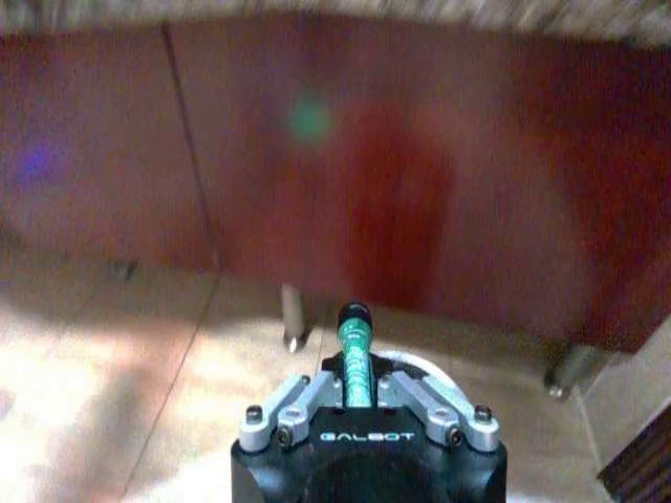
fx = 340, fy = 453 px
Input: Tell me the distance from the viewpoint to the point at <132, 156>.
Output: 21.8 inches
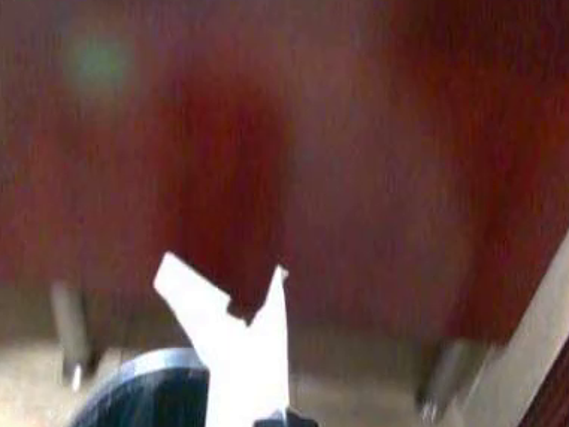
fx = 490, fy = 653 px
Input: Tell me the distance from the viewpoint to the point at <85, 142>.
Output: 21.2 inches
